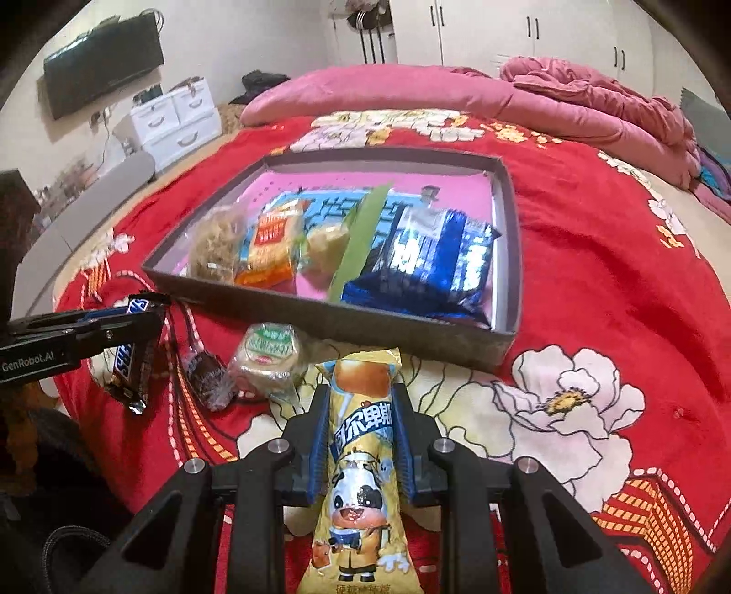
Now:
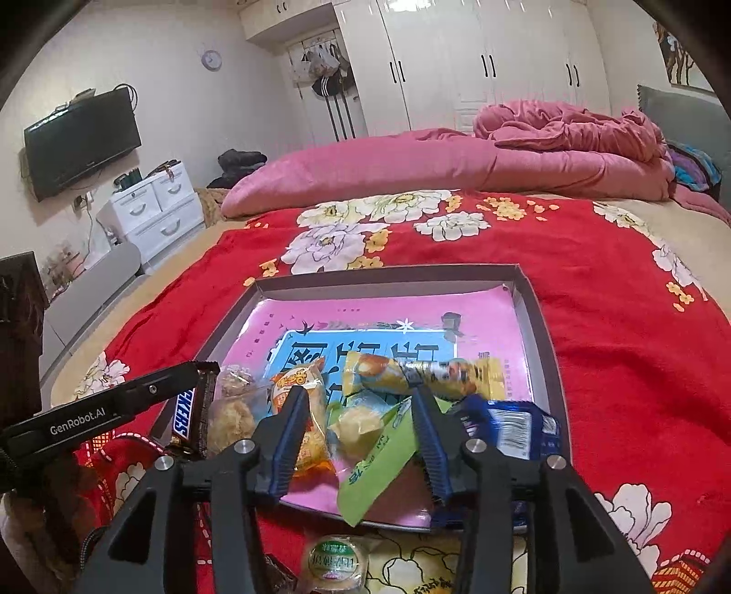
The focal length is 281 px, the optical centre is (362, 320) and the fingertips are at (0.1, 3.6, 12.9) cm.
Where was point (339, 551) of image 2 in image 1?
[277, 338]
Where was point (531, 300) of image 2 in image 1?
[506, 184]
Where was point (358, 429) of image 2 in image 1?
[326, 239]
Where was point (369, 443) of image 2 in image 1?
[337, 255]
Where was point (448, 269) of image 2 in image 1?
[433, 153]
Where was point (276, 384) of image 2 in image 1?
[261, 217]
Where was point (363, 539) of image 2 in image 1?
[305, 335]
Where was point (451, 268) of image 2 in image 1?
[436, 153]
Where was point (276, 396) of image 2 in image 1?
[259, 223]
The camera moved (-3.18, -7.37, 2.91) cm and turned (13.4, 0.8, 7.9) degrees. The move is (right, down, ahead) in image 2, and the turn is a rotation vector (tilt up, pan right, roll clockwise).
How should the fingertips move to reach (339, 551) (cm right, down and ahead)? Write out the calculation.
In image 1: (277, 338)
Lens distortion: too large to triangulate
Depth ≈ 11.0 cm
Right of the camera ≈ -1.2 cm
Down from the camera ≈ 12.2 cm
From the fingertips = (right, down, depth) − fingertips = (-1.2, 12.2, 11.0) − (0.1, 3.6, 12.9) = (-1.3, 8.6, -1.9) cm
Between the fingers? no
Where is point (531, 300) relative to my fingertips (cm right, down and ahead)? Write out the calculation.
In image 1: (506, 184)
Lens distortion: too large to triangulate
Depth ≈ 20.7 cm
Right of the camera ≈ 14.3 cm
Down from the camera ≈ -1.6 cm
From the fingertips = (right, down, depth) − fingertips = (14.3, -1.6, 20.7) − (0.1, 3.6, 12.9) = (14.2, -5.2, 7.8) cm
Between the fingers? no
